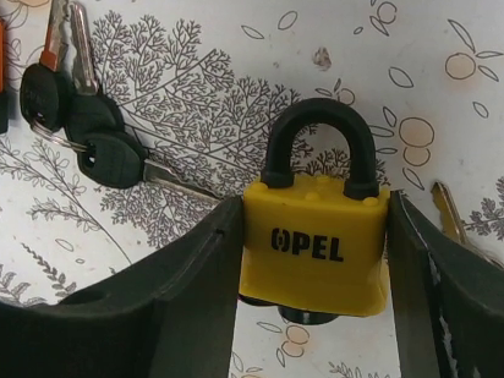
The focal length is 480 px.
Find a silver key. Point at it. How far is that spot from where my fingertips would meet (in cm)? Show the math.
Where the fingertips would meet: at (317, 209), depth: about 14.9 cm
Silver key: at (83, 74), depth: about 16.6 cm
Forward = object depth - fingertip depth = 16.6 - 14.9 = 1.7 cm
Right of the fingertips: about -8.1 cm
Down from the fingertips: about -4.5 cm
Distance = sqrt(forward^2 + right^2 + down^2) = sqrt(1.7^2 + (-8.1)^2 + (-4.5)^2) = 9.4 cm
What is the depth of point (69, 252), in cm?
20.2
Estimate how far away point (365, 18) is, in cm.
14.2
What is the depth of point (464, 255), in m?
0.099
